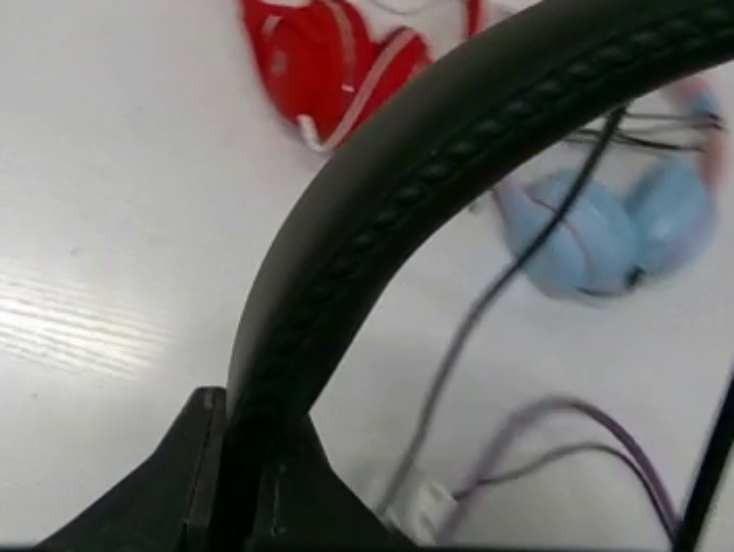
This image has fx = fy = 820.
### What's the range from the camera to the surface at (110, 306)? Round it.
Estimated at 21in.

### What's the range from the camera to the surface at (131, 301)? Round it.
Estimated at 21in.

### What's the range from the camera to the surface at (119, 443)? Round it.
Estimated at 20in.

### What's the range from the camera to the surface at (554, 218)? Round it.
Estimated at 22in.

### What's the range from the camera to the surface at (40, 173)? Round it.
Estimated at 21in.

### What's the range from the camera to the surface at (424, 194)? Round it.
Estimated at 4in.

